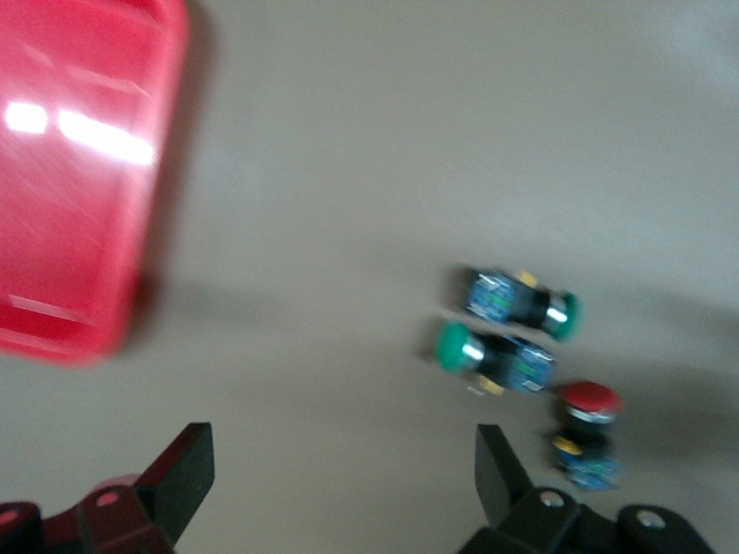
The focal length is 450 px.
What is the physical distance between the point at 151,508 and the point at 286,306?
226mm

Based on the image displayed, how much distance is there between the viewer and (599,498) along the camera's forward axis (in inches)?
15.10

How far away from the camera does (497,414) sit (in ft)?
1.19

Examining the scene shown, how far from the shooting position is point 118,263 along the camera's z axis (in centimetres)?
29.1

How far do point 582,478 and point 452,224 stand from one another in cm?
22.4

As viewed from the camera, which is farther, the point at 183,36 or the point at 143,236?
the point at 143,236

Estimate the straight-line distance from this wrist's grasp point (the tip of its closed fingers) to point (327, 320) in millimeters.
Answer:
179

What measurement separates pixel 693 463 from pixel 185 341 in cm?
43.6

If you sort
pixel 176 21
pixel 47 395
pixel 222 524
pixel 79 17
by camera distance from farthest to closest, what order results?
pixel 222 524 > pixel 47 395 > pixel 79 17 > pixel 176 21

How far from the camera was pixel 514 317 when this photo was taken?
1.057 ft

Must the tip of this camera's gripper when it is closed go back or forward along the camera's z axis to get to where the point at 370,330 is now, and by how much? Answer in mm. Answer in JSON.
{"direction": "forward", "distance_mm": 178}

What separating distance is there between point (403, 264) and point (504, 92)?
0.472ft

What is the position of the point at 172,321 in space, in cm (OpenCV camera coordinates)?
(-14.8, 2.9, 32.9)

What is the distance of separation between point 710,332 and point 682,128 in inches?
6.56

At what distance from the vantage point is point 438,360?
1.093 ft

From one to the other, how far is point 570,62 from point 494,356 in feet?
0.72

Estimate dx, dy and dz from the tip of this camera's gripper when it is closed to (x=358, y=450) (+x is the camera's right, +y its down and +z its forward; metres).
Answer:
(-0.001, 0.073, 0.194)

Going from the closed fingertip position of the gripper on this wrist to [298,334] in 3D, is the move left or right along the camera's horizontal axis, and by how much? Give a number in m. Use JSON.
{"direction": "left", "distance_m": 0.046}

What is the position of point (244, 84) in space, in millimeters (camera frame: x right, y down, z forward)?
(-89, -136, 306)

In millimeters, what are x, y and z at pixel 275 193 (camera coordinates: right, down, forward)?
(-70, -64, 320)

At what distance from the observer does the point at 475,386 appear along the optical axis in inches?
14.07

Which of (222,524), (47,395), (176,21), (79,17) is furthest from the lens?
(222,524)

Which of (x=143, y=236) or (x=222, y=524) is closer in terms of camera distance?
(x=143, y=236)

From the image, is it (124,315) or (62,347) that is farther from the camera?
(124,315)

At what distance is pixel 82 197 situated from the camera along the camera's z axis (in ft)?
1.01

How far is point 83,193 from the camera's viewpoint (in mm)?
308

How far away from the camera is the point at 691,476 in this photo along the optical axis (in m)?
0.39
